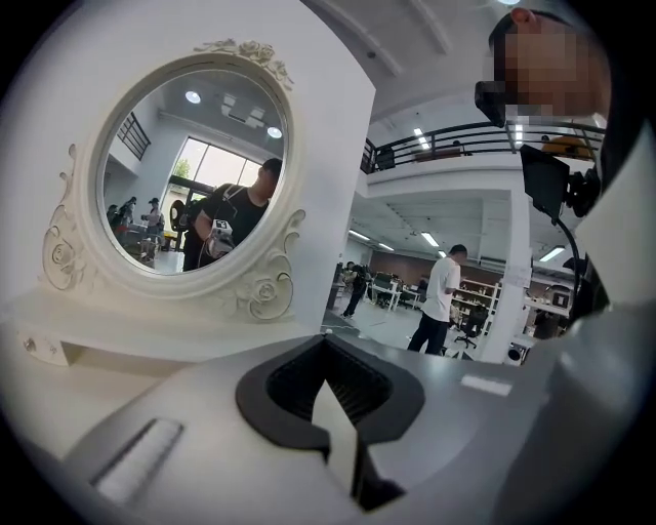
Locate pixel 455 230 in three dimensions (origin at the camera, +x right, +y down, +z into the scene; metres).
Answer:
(3.268, -0.739, 3.148)

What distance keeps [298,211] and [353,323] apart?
3.431m

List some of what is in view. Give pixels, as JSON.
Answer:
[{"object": "mirror", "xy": [189, 173]}]

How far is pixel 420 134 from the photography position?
2.119m

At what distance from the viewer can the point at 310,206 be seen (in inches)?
16.67

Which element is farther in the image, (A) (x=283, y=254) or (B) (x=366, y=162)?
(B) (x=366, y=162)

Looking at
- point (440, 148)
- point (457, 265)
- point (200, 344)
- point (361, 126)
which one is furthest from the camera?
point (440, 148)

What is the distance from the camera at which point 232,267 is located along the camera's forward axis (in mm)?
313

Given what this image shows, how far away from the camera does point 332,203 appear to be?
1.615ft

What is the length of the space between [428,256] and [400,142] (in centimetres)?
360.8

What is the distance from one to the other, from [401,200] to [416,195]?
0.409m

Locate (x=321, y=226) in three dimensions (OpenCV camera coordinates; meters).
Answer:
(-0.009, -0.104, 0.471)

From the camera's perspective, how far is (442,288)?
134.6 centimetres

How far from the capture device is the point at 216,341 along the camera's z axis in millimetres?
266

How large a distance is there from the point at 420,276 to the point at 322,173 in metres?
5.316

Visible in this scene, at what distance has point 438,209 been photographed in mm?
2563

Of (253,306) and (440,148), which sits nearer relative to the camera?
(253,306)

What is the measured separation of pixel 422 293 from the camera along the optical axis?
460.5 cm
